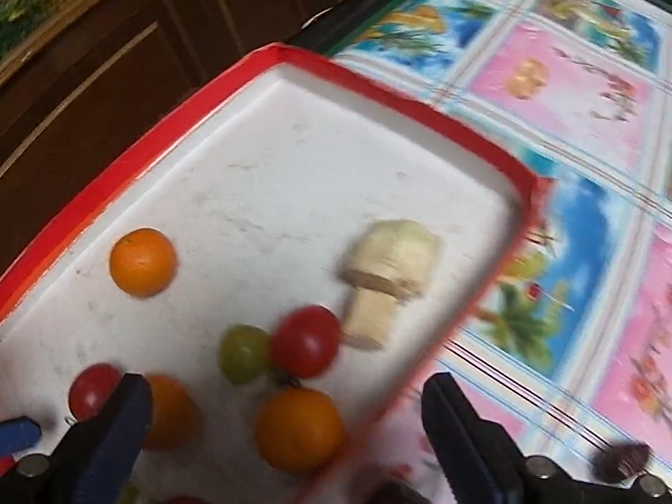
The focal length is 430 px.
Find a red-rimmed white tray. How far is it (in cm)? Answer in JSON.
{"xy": [268, 174], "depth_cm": 24.1}
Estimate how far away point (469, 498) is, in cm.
7.7
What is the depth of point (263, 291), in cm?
20.9
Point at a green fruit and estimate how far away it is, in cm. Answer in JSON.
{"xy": [245, 346], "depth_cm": 17.8}
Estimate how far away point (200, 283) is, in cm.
21.8
